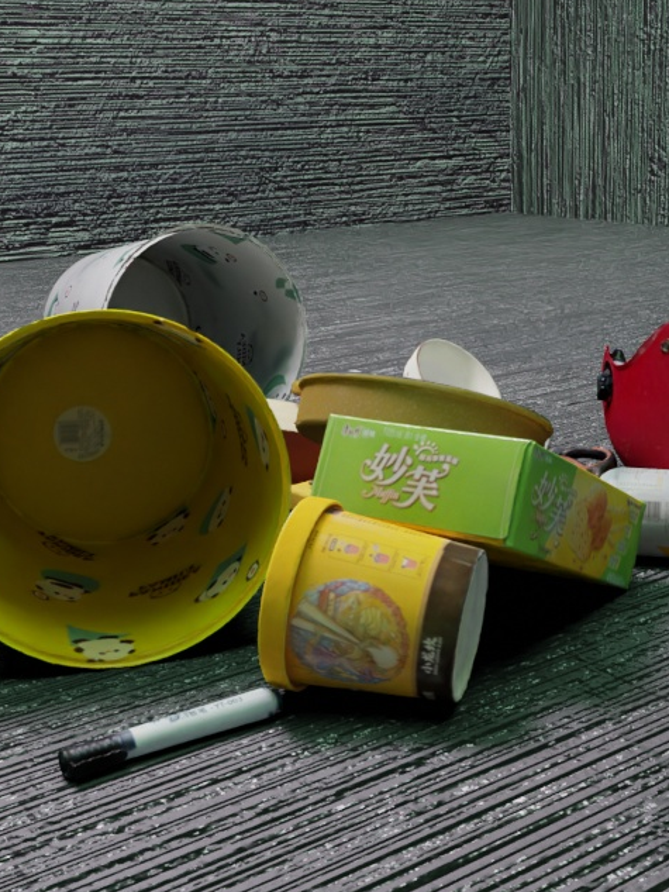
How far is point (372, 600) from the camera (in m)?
0.723
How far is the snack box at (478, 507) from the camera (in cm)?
89.6
